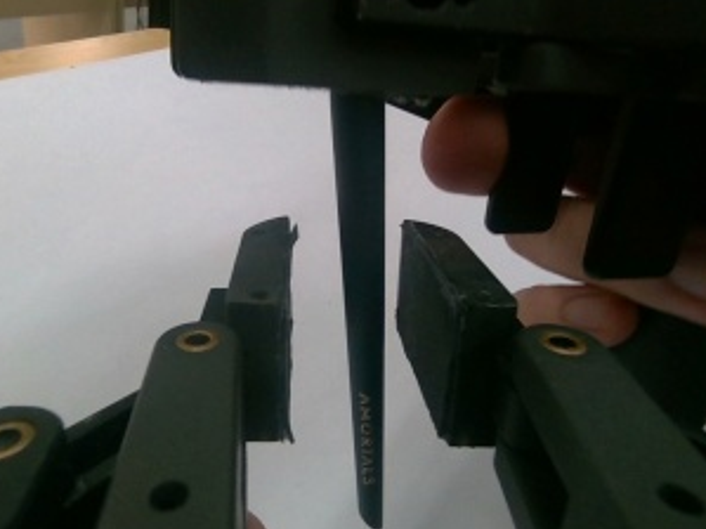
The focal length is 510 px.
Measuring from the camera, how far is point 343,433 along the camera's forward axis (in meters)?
0.204

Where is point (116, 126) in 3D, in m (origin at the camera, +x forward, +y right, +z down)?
(0.340, -0.165, -0.097)

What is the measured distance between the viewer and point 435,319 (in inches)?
3.57

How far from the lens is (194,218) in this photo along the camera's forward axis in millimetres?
283

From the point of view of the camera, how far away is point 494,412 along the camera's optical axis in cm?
8.5

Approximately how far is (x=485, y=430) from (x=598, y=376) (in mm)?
23

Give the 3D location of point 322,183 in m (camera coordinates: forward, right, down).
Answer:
(0.348, -0.022, -0.055)

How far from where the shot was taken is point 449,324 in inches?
3.32

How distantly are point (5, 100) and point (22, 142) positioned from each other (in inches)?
2.48

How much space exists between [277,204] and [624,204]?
0.783ft

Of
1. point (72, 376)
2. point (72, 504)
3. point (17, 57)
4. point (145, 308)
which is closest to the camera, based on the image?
point (72, 504)

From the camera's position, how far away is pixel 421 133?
445 millimetres

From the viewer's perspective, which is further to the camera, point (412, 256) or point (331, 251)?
point (331, 251)

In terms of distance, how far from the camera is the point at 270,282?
0.277 ft

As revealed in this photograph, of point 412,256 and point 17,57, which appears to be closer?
point 412,256

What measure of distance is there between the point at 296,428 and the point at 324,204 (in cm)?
16.5

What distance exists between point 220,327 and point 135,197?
239 mm

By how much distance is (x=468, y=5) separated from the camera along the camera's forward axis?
68mm

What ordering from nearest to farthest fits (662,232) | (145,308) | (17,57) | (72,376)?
1. (662,232)
2. (72,376)
3. (145,308)
4. (17,57)

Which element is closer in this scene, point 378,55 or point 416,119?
point 378,55

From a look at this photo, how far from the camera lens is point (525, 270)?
1.058ft

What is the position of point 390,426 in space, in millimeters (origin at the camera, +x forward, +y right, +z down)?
(213, 15, 66)

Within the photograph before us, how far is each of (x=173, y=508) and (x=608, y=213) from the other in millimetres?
89
